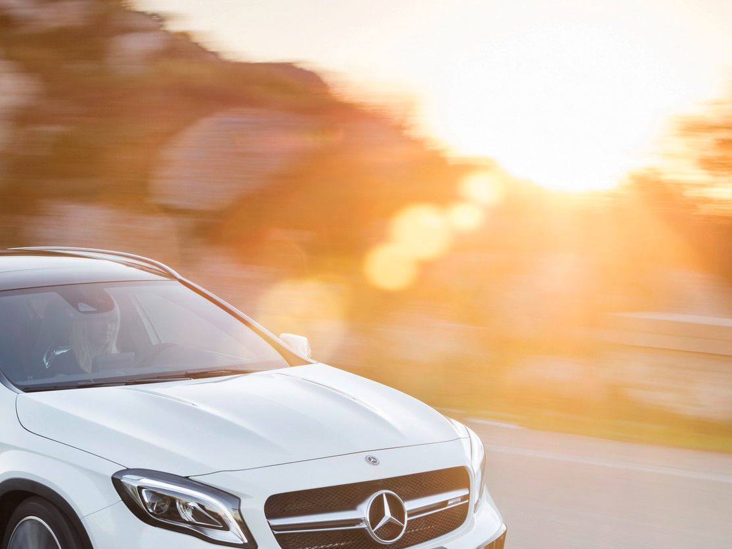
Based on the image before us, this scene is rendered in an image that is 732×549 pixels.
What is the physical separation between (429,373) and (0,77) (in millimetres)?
12833

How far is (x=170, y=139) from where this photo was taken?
23.9 m

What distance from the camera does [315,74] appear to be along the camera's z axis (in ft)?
86.2

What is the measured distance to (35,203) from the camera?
2430cm

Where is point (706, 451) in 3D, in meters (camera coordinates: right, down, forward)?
(2.43, 1.28, 12.34)

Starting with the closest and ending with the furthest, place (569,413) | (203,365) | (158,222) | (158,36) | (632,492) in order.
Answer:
(203,365) → (632,492) → (569,413) → (158,222) → (158,36)

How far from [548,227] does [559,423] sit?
627 cm

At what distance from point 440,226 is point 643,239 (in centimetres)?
234

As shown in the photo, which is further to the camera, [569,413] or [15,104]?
[15,104]

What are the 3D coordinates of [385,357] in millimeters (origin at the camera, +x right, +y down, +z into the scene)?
(189, 808, 16428)

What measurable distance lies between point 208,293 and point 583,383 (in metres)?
7.21

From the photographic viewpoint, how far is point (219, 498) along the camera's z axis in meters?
5.85

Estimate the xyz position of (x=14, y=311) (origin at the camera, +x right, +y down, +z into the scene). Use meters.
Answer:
(-1.51, 0.15, 7.12)

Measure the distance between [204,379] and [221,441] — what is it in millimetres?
881

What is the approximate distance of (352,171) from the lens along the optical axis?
21703 millimetres

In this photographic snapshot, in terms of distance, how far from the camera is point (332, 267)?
812 inches

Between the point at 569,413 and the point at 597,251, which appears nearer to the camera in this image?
the point at 569,413

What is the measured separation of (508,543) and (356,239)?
12.3 m

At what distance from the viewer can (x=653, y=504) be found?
10123mm

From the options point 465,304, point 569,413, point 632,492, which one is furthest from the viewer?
point 465,304

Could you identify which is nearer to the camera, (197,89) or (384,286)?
(384,286)

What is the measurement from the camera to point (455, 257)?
62.1ft

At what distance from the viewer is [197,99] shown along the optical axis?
24680mm
